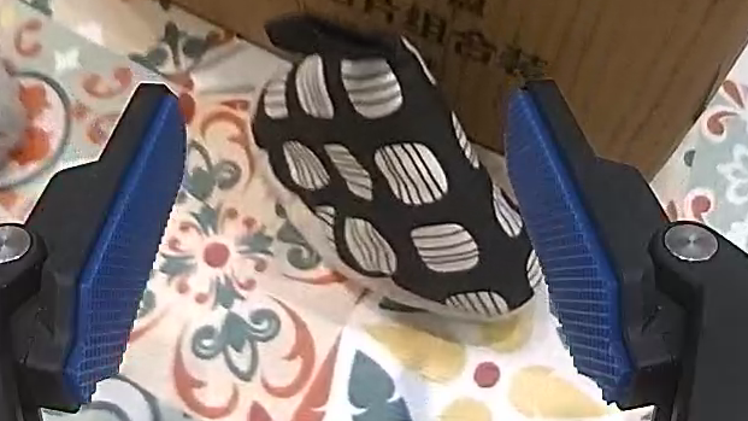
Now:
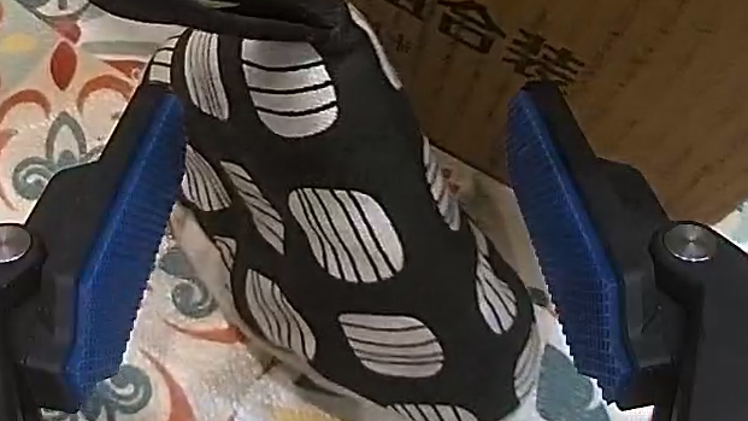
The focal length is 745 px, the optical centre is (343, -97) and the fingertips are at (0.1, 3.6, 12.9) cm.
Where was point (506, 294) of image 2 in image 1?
[514, 214]
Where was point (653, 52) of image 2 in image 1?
[587, 51]
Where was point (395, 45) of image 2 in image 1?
[428, 61]
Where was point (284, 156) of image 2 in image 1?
[371, 130]
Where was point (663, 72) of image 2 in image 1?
[596, 64]
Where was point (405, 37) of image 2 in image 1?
[432, 58]
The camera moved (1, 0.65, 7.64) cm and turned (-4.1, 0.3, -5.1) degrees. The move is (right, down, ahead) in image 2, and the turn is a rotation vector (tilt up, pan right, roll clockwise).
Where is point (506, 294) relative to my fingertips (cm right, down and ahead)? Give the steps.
Same point in image 1: (514, 214)
Lens distortion: large, but it has little effect on this depth
Without the rotation = (514, 214) rotated by (4.1, -0.3, 5.1) degrees = (480, 166)
Parallax in y = 166 - 294 = -128 px
Pixels from centre = 166 - (-97) = 263 px
Depth = (focal length * move down - pixels from centre * move ahead) / parallax = (745 * 0.65 - 263 * 7.64) / (-128) = (484.25 - 2009.32) / (-128) = -1525.07 / (-128) = 11.9 cm
Right of the camera ≈ 3.0 cm
Down from the camera ≈ 7.0 cm
From the fingertips = (right, down, depth) - fingertips = (3.0, 7.0, 11.9) - (0.1, 3.6, 12.9) = (2.9, 3.4, -1.0) cm
Between the fingers? no
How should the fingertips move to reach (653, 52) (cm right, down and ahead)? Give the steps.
Same point in image 1: (587, 51)
Lens distortion: large, but it has little effect on this depth
Without the rotation = (587, 51) rotated by (4.1, -0.3, 5.1) degrees = (568, 17)
Parallax in x = 568 - 653 = -85 px
Pixels from centre = 568 - 343 = 225 px
Depth = (focal length * move right - pixels from centre * move ahead) / parallax = (745 * 1 - 225 * 7.64) / (-85) = (745 - 1719) / (-85) = -974 / (-85) = 11.5 cm
Right of the camera ≈ 5.2 cm
Down from the camera ≈ 2.5 cm
From the fingertips = (right, down, depth) - fingertips = (5.2, 2.5, 11.5) - (0.1, 3.6, 12.9) = (5.1, -1.1, -1.4) cm
Between the fingers? no
